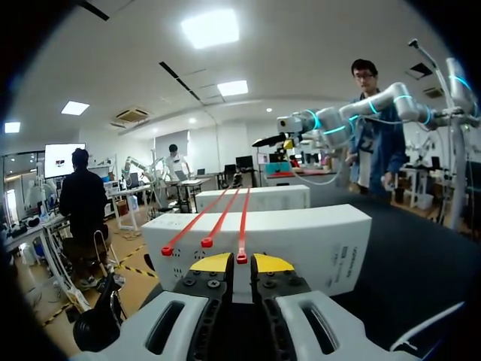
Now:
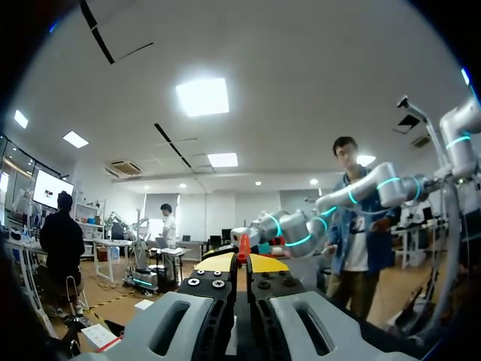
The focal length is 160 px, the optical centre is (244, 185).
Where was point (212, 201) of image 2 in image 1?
[223, 132]
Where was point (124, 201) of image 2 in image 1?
[134, 149]
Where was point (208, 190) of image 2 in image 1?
[218, 121]
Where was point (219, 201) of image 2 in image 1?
[231, 130]
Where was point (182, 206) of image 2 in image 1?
[193, 141]
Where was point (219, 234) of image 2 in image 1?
[234, 162]
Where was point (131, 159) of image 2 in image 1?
[137, 105]
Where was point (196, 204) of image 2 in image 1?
[207, 137]
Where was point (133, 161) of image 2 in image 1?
[139, 106]
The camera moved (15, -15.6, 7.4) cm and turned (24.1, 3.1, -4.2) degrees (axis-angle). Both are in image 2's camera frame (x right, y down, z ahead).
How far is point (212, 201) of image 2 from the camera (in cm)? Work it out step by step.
Match in image 1: (223, 132)
Lens distortion: small
Corrected for the turn = (223, 132) rotated by (-24.1, -3.1, 4.2) degrees = (217, 199)
Shift in x = 217 - 212 = 5 px, too small to triangulate
Estimated depth ~ 532.7 cm
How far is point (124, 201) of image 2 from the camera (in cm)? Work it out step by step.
Match in image 1: (134, 149)
Lens distortion: too large to triangulate
Estimated depth ~ 451.5 cm
